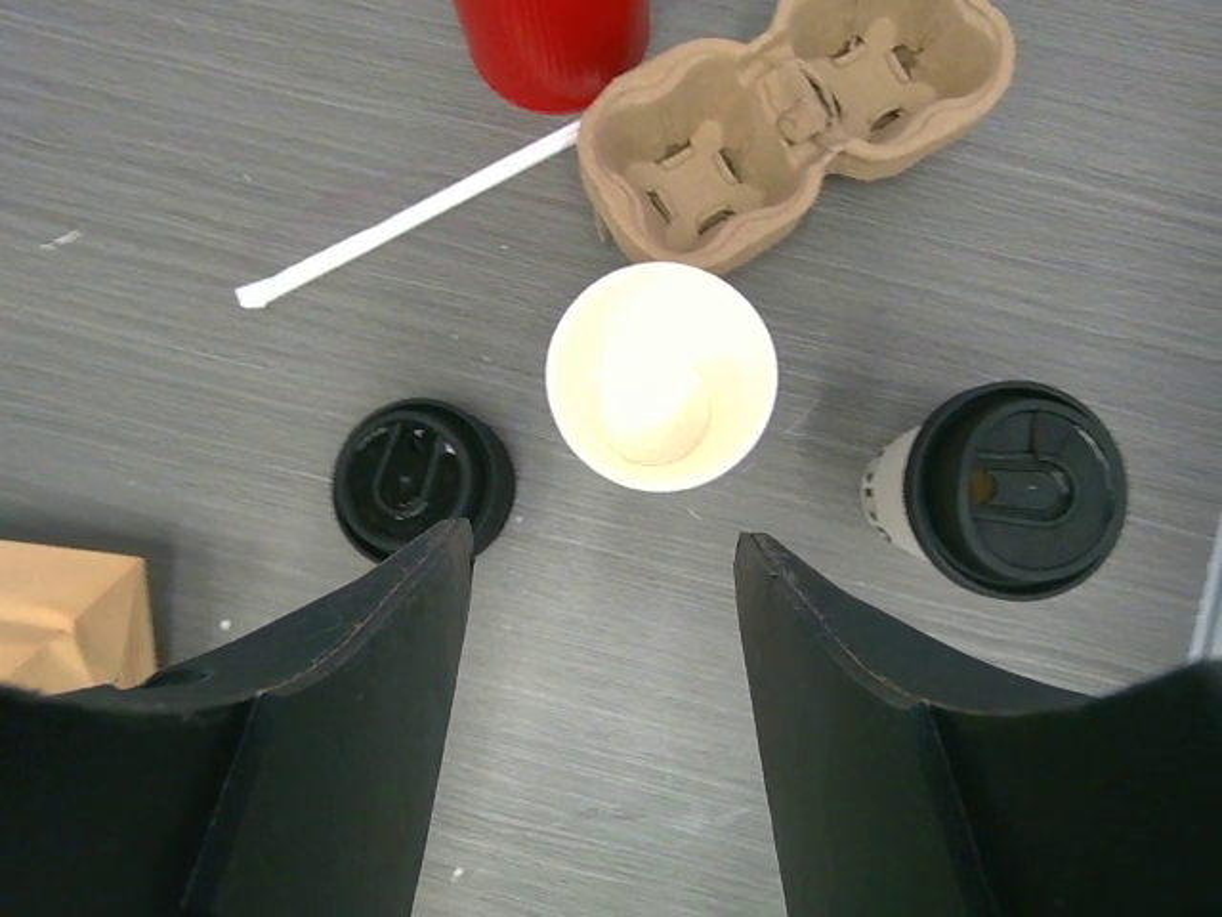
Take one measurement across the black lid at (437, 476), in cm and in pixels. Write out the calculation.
Physical size ≈ 9.0 cm
Opposite edges: (334, 485), (513, 471)
Apparent size = √((513 − 334)² + (485 − 471)²) = 180 px
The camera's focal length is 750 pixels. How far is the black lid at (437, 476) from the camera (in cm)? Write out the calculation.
Distance from the camera = focal length × physical size ÷ apparent size = 750 × 9.0 ÷ 180 = 37.5 cm
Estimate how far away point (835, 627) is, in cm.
9.3
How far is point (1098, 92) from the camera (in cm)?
42.4
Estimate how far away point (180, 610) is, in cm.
41.2
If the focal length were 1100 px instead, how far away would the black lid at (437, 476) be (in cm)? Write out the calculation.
Distance from the camera = focal length × physical size ÷ apparent size = 1100 × 9.0 ÷ 180 = 55.0 cm
